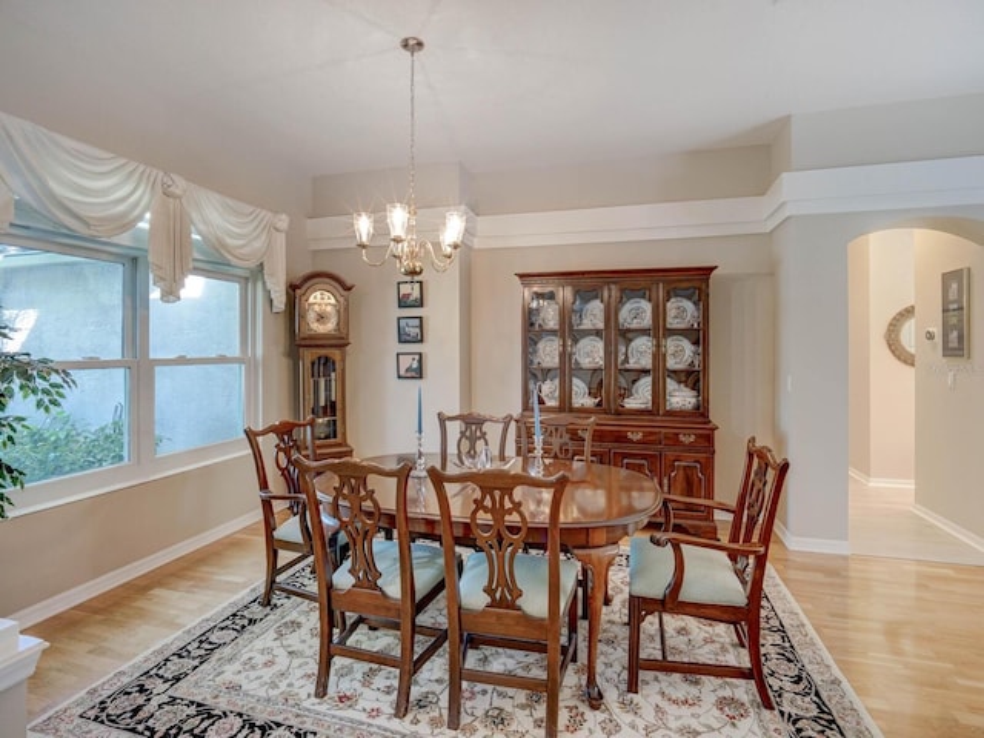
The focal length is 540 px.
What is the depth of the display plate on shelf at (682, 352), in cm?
416.0
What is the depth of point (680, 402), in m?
4.148
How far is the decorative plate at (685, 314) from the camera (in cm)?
414.5
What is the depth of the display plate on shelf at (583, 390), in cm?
435.5
